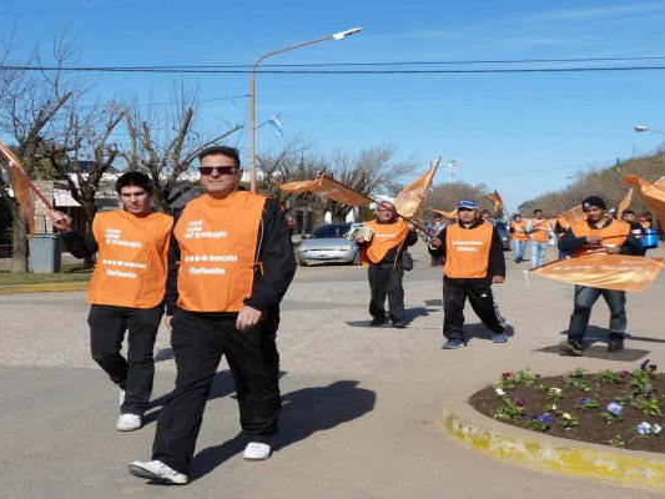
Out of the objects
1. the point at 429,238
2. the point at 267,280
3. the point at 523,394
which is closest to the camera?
the point at 267,280

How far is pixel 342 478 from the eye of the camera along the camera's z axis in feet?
16.4

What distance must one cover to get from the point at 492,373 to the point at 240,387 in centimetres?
351

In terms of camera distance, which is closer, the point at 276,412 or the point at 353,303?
the point at 276,412

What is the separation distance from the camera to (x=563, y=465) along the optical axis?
195 inches

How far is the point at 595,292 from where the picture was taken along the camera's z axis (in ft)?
29.9

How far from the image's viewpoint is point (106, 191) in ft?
97.5

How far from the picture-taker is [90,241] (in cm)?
661

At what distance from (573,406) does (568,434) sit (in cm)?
59

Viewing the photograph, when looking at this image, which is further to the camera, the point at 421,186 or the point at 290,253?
the point at 421,186

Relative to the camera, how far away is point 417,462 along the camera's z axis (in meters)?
5.29

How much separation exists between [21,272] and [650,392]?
19559 millimetres

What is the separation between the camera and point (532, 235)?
2427 centimetres

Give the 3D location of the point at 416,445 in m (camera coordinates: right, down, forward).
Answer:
(0.53, 1.26, 5.66)

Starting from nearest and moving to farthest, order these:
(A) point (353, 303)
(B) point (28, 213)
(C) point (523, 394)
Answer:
(C) point (523, 394)
(B) point (28, 213)
(A) point (353, 303)

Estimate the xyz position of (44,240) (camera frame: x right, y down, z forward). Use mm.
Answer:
(-7349, -239, 22727)

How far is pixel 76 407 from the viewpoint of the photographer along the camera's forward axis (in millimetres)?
6942

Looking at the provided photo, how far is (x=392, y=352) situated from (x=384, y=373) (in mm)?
1274

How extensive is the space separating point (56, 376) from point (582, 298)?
5.25 m

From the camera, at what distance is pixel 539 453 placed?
5050 mm

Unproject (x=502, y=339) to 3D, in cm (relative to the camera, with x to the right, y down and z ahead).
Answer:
(196, 105, 1020)

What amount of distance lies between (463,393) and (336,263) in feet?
74.4

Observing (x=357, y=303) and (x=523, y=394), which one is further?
(x=357, y=303)
